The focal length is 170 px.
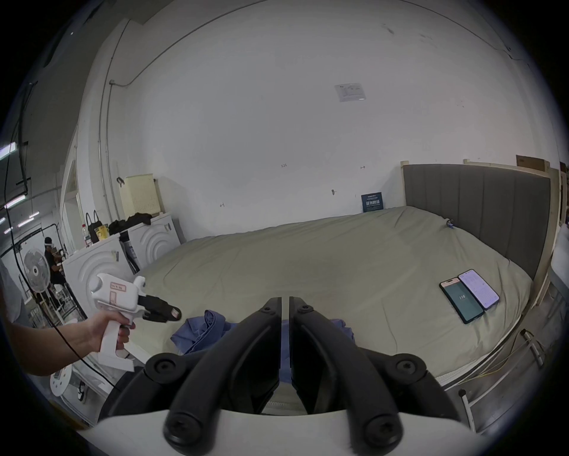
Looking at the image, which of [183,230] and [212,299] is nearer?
[212,299]

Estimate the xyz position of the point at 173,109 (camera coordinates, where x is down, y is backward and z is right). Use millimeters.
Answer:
(-1273, -1239, -1185)

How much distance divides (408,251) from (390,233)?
0.196 meters

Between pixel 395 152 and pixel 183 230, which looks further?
pixel 183 230

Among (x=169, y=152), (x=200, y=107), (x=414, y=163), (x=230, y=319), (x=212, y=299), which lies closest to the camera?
(x=230, y=319)

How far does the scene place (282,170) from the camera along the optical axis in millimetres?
1281

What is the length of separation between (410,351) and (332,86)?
158.2 centimetres

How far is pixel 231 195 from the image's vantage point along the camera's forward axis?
4.671ft

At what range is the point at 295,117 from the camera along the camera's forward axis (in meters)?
1.132

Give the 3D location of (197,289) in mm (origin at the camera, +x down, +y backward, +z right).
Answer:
(258, -625, -369)

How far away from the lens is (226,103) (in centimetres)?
116.8

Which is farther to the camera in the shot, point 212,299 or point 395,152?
point 395,152

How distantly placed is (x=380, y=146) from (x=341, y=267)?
1.078m

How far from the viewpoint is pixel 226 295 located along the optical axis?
55.9cm

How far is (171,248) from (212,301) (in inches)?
48.94

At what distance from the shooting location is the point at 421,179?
0.777 metres

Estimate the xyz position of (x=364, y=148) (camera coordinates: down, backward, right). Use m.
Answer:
(-0.614, -1.113, 0.612)

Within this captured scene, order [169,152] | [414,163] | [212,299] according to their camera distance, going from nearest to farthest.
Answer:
[212,299] → [414,163] → [169,152]

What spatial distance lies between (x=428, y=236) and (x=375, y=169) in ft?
2.567

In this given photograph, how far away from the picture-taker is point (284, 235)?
1.050 metres

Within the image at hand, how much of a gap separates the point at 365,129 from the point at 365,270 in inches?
43.67

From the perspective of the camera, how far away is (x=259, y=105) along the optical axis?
1.139 meters

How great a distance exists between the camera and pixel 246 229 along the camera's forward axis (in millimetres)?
1489
